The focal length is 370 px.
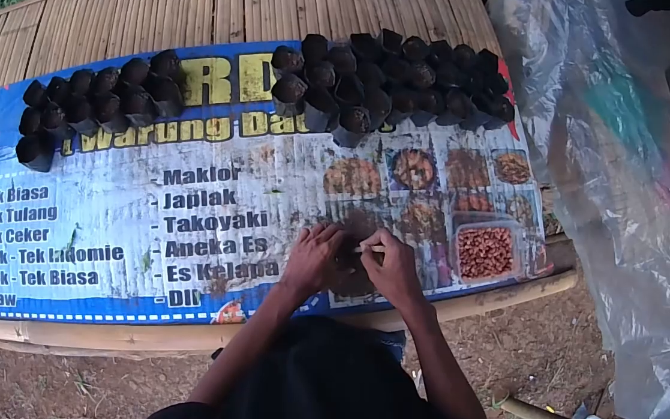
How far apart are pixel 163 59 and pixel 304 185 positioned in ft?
1.218

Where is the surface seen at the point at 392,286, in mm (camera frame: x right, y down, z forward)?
(83, 110, 519)

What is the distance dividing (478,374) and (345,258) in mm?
1310

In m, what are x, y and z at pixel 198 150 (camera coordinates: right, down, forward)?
(-0.259, -0.112, 0.662)

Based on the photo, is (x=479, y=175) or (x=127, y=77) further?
(x=479, y=175)

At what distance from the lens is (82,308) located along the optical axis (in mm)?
565

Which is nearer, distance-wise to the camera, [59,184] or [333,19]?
[59,184]

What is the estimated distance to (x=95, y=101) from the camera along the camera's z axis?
57.4 centimetres

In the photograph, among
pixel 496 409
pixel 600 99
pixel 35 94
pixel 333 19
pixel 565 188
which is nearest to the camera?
pixel 35 94

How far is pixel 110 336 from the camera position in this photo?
0.571 metres

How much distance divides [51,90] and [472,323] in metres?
1.738

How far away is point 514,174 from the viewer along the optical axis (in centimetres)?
79.2

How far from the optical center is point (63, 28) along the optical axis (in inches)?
25.61

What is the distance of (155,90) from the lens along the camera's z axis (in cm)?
59.8

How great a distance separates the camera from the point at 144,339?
0.582m

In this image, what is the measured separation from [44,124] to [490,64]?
0.980 meters

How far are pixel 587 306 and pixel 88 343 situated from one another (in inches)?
89.50

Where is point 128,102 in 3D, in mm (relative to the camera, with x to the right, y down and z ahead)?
(-388, -203, 595)

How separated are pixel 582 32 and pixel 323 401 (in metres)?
1.100

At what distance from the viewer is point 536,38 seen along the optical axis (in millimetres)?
850

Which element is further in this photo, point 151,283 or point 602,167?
point 602,167

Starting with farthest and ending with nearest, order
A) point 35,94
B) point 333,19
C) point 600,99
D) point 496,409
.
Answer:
1. point 496,409
2. point 600,99
3. point 333,19
4. point 35,94

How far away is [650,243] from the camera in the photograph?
796 mm
